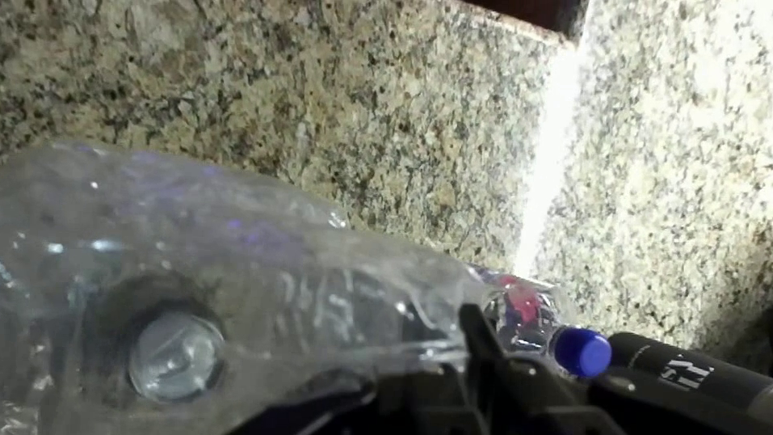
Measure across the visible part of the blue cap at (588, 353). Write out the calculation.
Real size ≈ 3.4 cm
Edge pixels: (554, 344), (609, 359)
Size in the image = √((609 - 554)² + (359 - 344)²) = 57 px
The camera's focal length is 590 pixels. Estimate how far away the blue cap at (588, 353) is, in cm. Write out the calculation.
Distance = focal length · real size / size in the image = 590 · 3.4 / 57 = 35.2 cm
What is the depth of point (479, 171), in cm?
52.4
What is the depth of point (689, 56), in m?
0.579
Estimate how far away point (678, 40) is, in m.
0.572
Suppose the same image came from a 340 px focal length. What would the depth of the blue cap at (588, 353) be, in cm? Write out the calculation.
Distance = focal length · real size / size in the image = 340 · 3.4 / 57 = 20.3 cm
